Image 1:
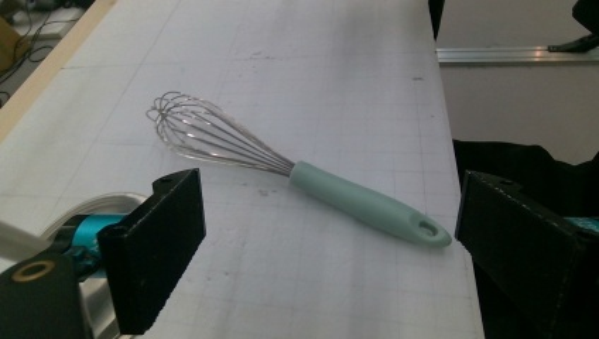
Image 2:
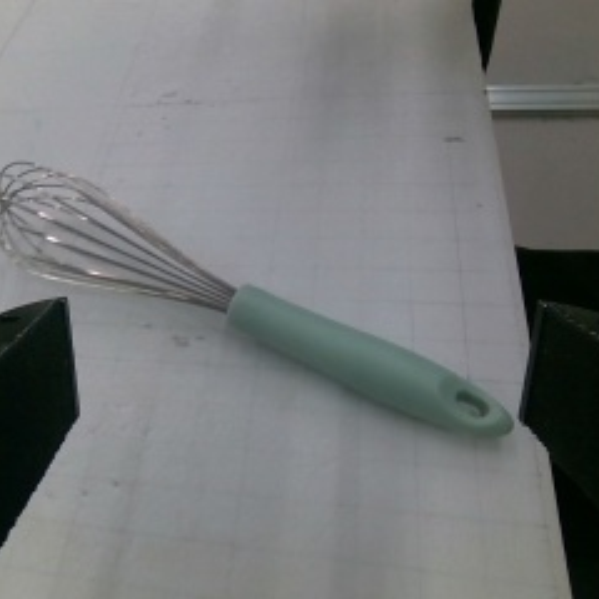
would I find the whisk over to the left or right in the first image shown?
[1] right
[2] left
2

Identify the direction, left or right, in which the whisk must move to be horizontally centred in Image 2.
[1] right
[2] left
1

